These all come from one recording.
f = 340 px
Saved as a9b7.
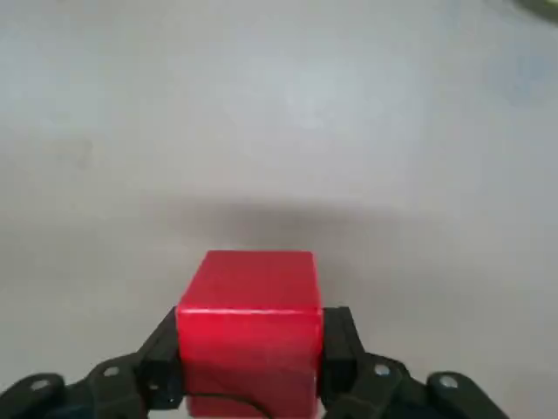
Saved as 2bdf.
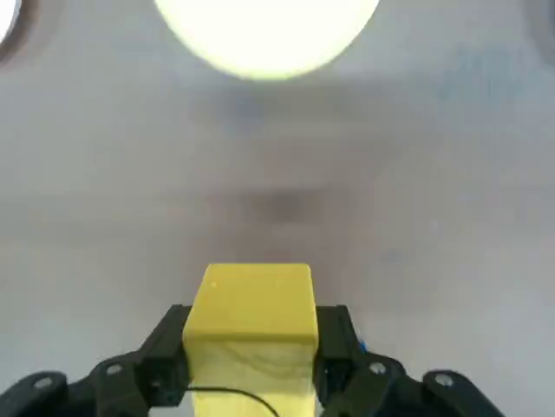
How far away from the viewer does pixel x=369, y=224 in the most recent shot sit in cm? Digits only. 35.3
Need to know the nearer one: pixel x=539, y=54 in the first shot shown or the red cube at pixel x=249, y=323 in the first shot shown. red cube at pixel x=249, y=323 in the first shot shown
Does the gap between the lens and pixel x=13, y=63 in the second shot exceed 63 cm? No.
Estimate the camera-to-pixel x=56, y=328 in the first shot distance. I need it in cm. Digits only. 29.2
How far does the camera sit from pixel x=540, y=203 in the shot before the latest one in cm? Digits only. 25.0
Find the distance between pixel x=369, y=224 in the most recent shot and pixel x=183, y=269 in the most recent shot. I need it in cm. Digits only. 21.1
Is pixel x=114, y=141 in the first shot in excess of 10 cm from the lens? Yes.
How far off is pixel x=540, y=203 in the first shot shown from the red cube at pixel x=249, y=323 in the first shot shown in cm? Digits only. 25.2
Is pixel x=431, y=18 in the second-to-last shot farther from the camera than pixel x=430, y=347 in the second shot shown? No.
